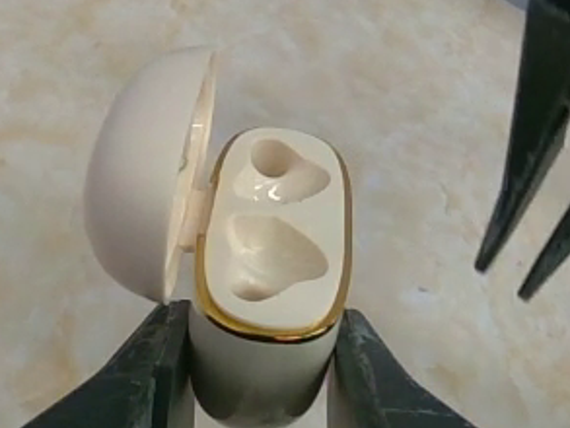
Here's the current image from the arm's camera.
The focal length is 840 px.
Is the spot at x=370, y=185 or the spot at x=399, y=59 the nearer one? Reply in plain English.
That would be the spot at x=370, y=185.

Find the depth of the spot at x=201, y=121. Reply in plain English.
12.6 centimetres from the camera.

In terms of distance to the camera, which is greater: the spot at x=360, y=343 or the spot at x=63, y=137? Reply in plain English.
The spot at x=63, y=137 is further away.

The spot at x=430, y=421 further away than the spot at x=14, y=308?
no

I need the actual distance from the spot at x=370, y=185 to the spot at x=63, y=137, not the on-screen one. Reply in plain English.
Estimated: 19.2 centimetres.

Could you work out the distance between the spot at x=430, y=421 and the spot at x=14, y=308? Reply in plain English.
I'd say 33.0 centimetres.

